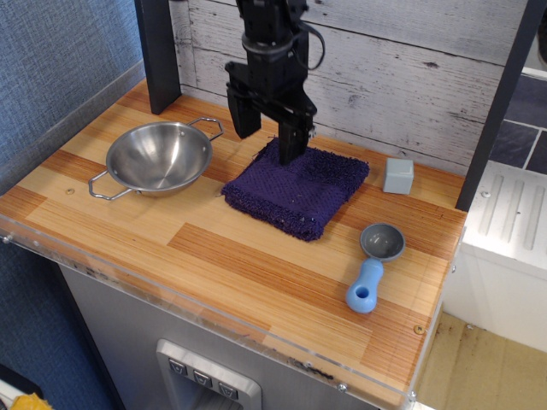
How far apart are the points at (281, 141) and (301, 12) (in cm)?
10.4
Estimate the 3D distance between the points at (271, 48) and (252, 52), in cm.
1.5
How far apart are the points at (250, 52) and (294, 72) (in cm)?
4.8
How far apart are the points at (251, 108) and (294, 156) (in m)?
0.061
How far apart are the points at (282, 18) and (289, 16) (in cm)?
0.7
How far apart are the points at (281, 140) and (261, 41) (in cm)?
8.5
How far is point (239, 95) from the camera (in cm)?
45.6
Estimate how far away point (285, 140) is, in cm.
43.6
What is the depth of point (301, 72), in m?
0.434
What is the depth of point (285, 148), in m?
0.443
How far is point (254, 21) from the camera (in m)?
0.384
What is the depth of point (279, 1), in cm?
36.9
